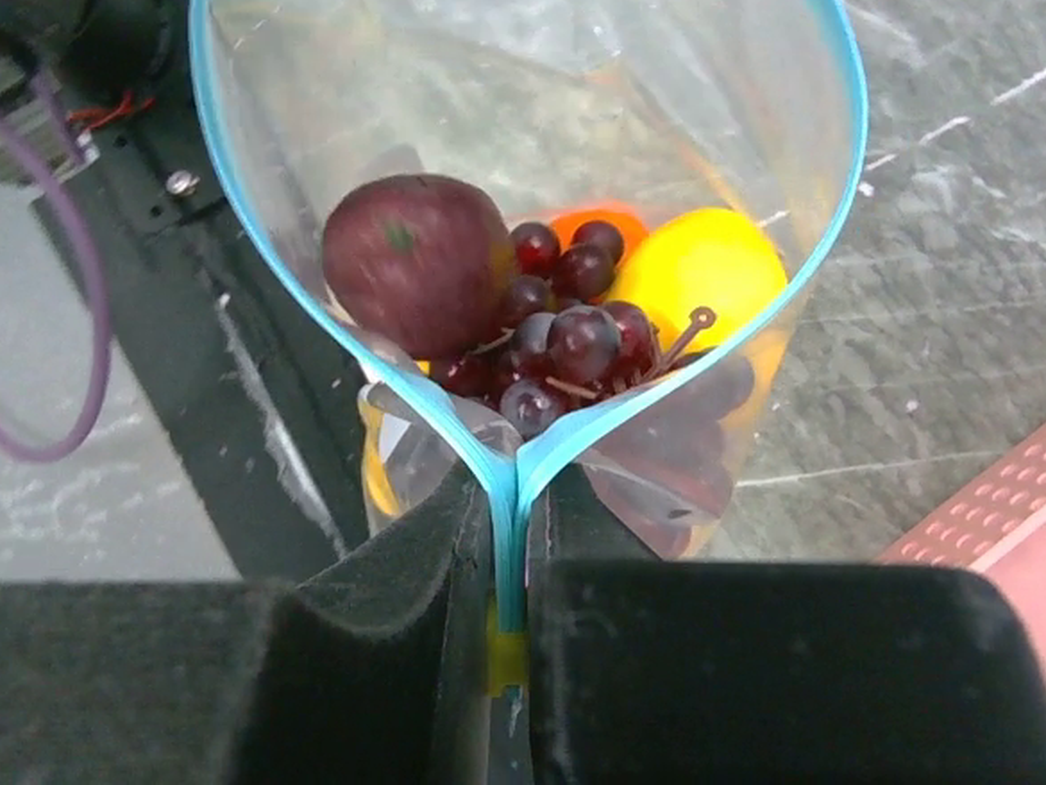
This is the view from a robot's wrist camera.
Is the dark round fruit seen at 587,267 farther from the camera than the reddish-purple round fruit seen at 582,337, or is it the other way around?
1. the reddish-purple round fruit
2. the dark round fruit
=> 2.
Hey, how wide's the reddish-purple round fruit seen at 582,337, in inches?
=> 0.8in
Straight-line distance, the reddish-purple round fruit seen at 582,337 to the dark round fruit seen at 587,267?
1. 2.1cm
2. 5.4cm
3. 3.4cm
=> 2.
